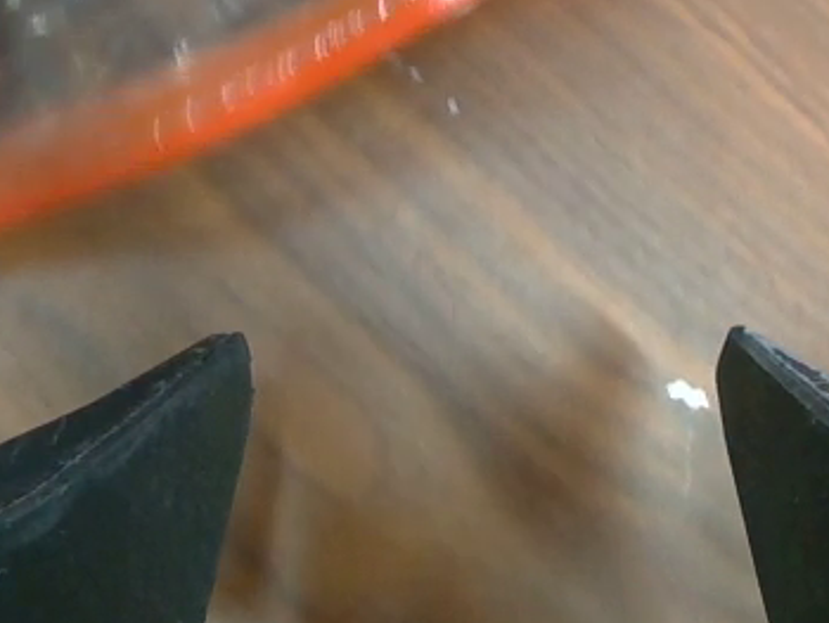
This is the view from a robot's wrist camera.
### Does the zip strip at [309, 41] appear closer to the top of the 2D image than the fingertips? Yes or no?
yes

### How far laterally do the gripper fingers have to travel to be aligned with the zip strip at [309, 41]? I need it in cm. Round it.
left by 3

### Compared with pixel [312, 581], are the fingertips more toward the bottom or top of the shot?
top

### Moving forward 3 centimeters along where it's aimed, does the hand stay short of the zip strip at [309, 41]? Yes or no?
yes

